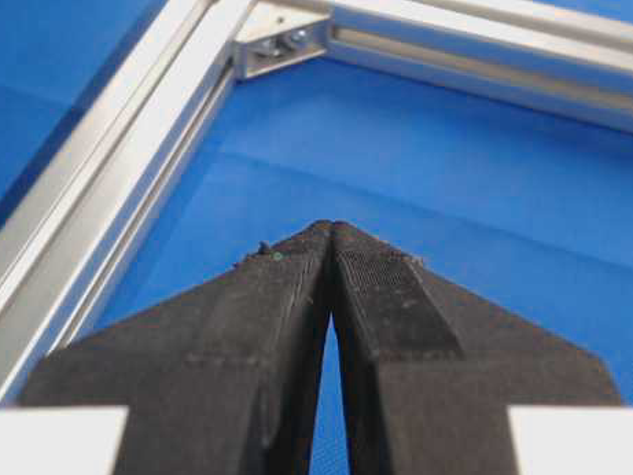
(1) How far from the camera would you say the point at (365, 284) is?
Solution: Estimated at 10.8 centimeters.
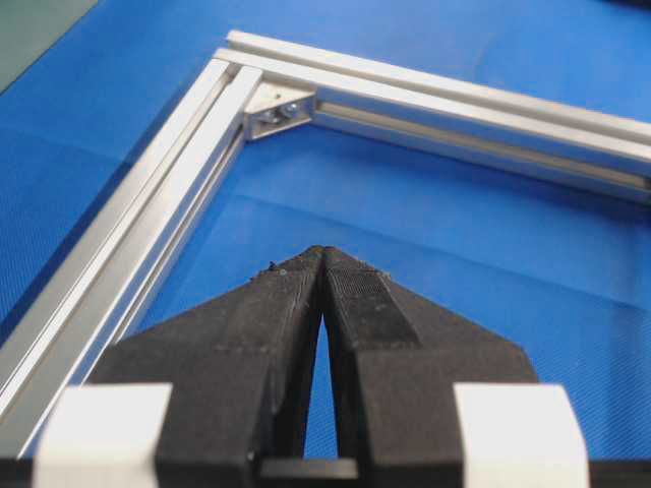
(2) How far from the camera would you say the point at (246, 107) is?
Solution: Estimated at 30.4 centimeters.
